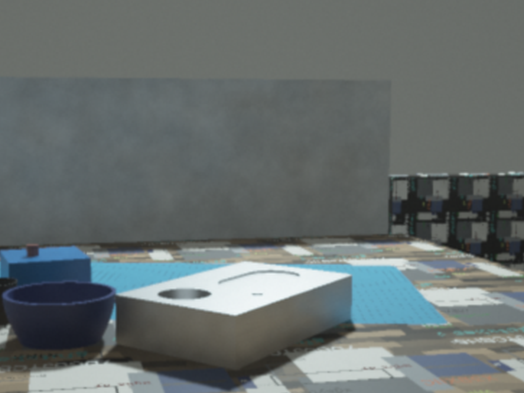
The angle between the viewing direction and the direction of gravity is 85°.
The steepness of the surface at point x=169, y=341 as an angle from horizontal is 90°.
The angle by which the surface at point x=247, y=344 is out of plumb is 0°.
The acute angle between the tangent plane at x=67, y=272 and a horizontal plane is 90°.
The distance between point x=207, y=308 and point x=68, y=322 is 4.8 inches.
